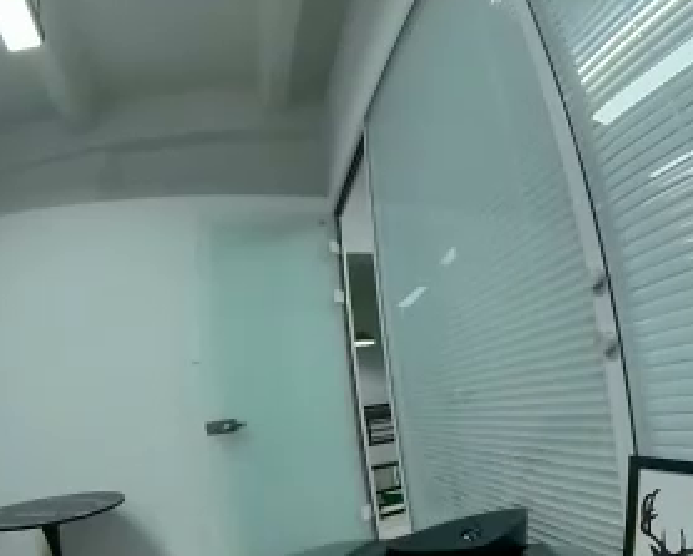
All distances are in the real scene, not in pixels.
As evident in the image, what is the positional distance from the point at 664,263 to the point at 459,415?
2.223ft

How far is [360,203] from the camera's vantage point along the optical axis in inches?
99.79

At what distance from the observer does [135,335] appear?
2343mm

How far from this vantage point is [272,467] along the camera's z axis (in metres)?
2.190

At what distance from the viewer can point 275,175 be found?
2.794 metres

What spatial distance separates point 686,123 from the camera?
1.131ft

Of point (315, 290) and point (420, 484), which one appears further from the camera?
point (315, 290)

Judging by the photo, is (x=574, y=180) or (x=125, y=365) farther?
(x=125, y=365)

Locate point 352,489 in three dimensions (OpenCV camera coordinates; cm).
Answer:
(-1.9, 135.2, 222.4)

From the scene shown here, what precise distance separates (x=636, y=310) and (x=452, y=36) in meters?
0.916

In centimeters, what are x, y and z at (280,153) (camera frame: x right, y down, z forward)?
(-49.5, -90.4, 286.8)

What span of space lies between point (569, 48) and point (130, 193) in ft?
9.132

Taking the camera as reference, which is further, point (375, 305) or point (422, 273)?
point (375, 305)

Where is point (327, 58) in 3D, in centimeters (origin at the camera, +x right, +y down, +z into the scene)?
(-19.9, -160.0, 275.4)

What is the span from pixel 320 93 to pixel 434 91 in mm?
2235

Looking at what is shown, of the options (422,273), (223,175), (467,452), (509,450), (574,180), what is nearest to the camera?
(574,180)

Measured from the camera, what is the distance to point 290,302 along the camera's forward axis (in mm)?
2519

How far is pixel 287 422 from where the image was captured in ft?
7.508

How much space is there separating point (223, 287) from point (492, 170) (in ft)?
6.710

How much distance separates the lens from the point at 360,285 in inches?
104.54

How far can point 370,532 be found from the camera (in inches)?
84.81

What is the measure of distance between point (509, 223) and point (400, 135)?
0.776 m

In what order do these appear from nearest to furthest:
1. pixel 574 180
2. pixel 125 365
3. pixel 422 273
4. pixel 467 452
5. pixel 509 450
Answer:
pixel 574 180, pixel 509 450, pixel 467 452, pixel 422 273, pixel 125 365
